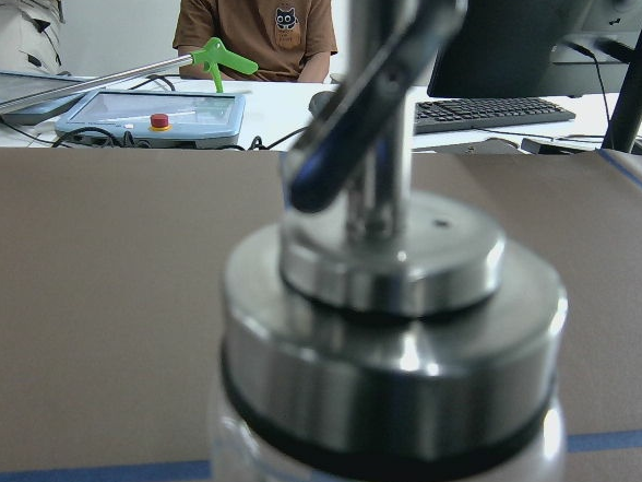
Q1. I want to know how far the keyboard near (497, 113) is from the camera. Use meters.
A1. 1.059 m.

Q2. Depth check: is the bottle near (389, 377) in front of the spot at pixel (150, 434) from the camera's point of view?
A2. Yes.

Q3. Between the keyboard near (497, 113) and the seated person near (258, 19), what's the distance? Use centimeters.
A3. 84.0 cm.

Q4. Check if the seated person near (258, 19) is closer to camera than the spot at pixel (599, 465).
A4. No.

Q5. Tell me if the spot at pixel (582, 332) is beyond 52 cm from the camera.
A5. No.

